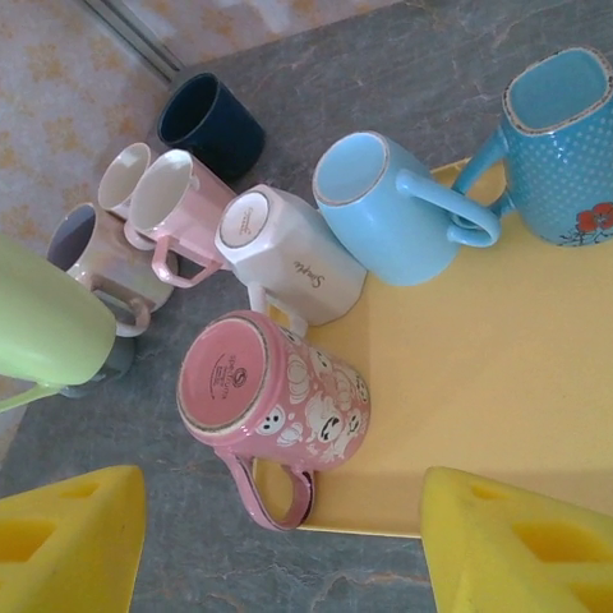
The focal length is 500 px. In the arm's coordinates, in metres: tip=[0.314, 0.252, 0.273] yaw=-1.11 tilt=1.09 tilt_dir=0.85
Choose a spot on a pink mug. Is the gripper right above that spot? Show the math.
Pink mug: pixel (261, 395)
Going straight down, the gripper lands at: (556, 548)
Offset right in the picture ≈ -0.112 m
Offset up in the picture ≈ 0.077 m
Picture right, in the arm's axes = (cos(yaw), sin(yaw)) = (cos(-1.11), sin(-1.11)) = (0.445, -0.896)
Picture up, in the arm's axes = (-sin(yaw), cos(yaw)) = (0.896, 0.445)
Move = offset right · picture right + offset up · picture up = -0.112 · (0.445, -0.896) + 0.077 · (0.896, 0.445) = (0.019, 0.135) m
Goal = tip + move = (0.314, 0.252) + (0.019, 0.135) = (0.333, 0.387) m
Distance to move = √(0.019² + 0.135²) = 0.136 m
Lined up (within 0.02 m)? 0.136 ≥ 0.02, so no
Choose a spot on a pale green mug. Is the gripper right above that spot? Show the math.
Pale green mug: pixel (3, 313)
Going straight down, the gripper lands at: (556, 548)
Offset right in the picture ≈ -0.228 m
Offset up in the picture ≈ 0.123 m
Picture right, in the arm's axes = (cos(yaw), sin(yaw)) = (cos(-1.11), sin(-1.11)) = (0.445, -0.896)
Picture up, in the arm's axes = (-sin(yaw), cos(yaw)) = (0.896, 0.445)
Move = offset right · picture right + offset up · picture up = -0.228 · (0.445, -0.896) + 0.123 · (0.896, 0.445) = (0.009, 0.259) m
Goal = tip + move = (0.314, 0.252) + (0.009, 0.259) = (0.323, 0.511) m
Distance to move = √(0.009² + 0.259²) = 0.259 m
Lined up (within 0.02 m)? 0.259 ≥ 0.02, so no
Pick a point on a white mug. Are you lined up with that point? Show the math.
White mug: pixel (284, 254)
Going straight down, the gripper lands at: (556, 548)
Offset right in the picture ≈ -0.111 m
Offset up in the picture ≈ 0.183 m
Picture right, in the arm's axes = (cos(yaw), sin(yaw)) = (cos(-1.11), sin(-1.11)) = (0.445, -0.896)
Picture up, in the arm's axes = (-sin(yaw), cos(yaw)) = (0.896, 0.445)
Move = offset right · picture right + offset up · picture up = -0.111 · (0.445, -0.896) + 0.183 · (0.896, 0.445) = (0.115, 0.181) m
Goal = tip + move = (0.314, 0.252) + (0.115, 0.181) = (0.429, 0.433) m
Distance to move = √(0.115² + 0.181²) = 0.214 m
Lined up (within 0.02 m)? 0.214 ≥ 0.02, so no
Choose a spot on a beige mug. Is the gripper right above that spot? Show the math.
Beige mug: pixel (88, 248)
Going straight down, the gripper lands at: (556, 548)
Offset right in the picture ≈ -0.323 m
Offset up in the picture ≈ 0.263 m
Picture right, in the arm's axes = (cos(yaw), sin(yaw)) = (cos(-1.11), sin(-1.11)) = (0.445, -0.896)
Picture up, in the arm's axes = (-sin(yaw), cos(yaw)) = (0.896, 0.445)
Move = offset right · picture right + offset up · picture up = -0.323 · (0.445, -0.896) + 0.263 · (0.896, 0.445) = (0.092, 0.406) m
Goal = tip + move = (0.314, 0.252) + (0.092, 0.406) = (0.406, 0.658) m
Distance to move = √(0.092² + 0.406²) = 0.416 m
Lined up (within 0.02 m)? 0.416 ≥ 0.02, so no
